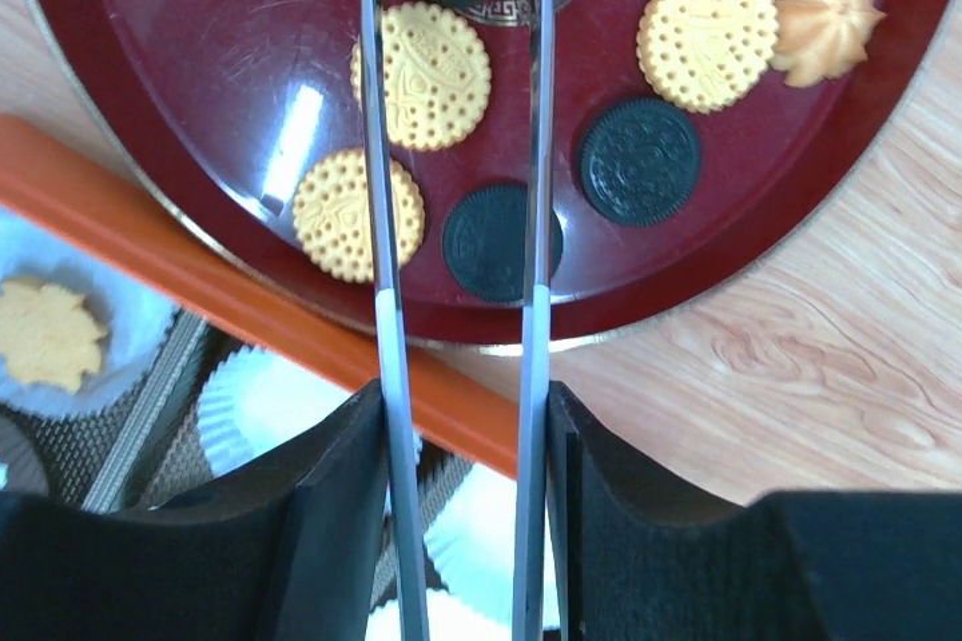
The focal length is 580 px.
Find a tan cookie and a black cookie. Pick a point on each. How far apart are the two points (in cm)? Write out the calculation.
Tan cookie: pixel (707, 39), depth ≈ 19.9 cm
Black cookie: pixel (640, 146), depth ≈ 20.8 cm
Gap in the image plane ≈ 4.1 cm
Depth gap = 20.8 - 19.9 = 0.9 cm
Distance = sqrt(gap in the image plane^2 + depth gap^2) = sqrt(4.1^2 + 0.9^2) = 4.2 cm
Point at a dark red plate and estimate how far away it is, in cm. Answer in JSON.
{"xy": [211, 76], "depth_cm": 20.2}
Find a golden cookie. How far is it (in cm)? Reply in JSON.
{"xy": [436, 59], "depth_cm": 19.6}
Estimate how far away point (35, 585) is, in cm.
3.8
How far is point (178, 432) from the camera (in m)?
0.235
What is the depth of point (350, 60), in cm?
20.3
